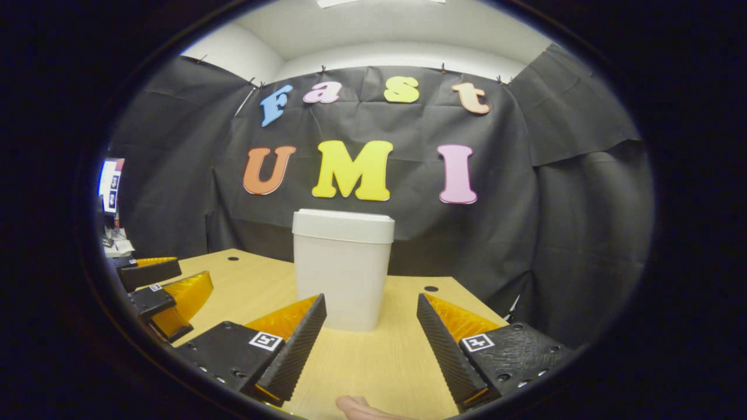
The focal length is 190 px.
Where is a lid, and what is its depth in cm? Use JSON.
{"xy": [366, 228], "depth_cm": 33.5}
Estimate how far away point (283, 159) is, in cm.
83.2
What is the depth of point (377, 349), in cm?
29.8
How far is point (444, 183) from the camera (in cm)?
74.3
